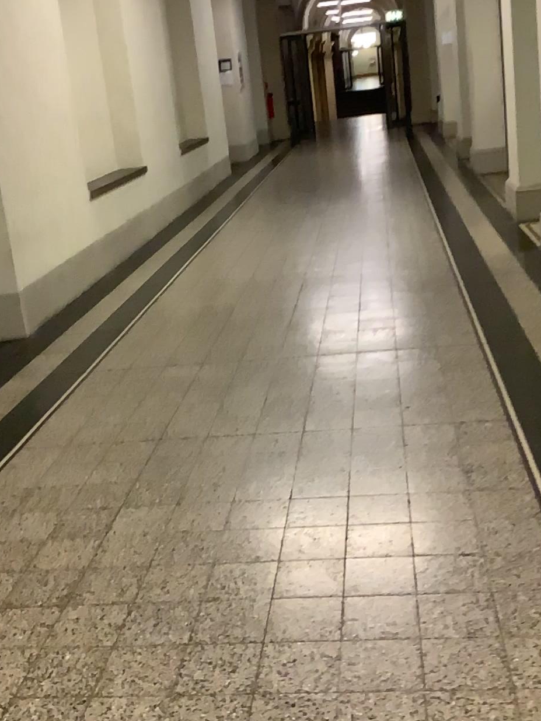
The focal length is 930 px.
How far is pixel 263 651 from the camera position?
2442 mm

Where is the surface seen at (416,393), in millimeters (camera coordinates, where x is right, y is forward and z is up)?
(637, 4097, -142)

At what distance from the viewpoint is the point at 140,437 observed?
393 cm

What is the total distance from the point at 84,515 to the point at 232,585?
769 millimetres

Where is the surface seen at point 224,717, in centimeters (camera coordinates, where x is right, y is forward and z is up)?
(-11, 222, -82)

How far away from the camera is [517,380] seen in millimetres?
4124

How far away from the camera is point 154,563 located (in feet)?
9.60

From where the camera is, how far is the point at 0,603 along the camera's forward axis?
2.79m

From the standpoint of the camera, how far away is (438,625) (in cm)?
246

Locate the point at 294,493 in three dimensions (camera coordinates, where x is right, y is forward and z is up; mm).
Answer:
(82, 3286, -461)

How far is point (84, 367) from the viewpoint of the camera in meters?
4.93

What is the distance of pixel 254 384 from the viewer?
4.40m

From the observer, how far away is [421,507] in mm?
3096
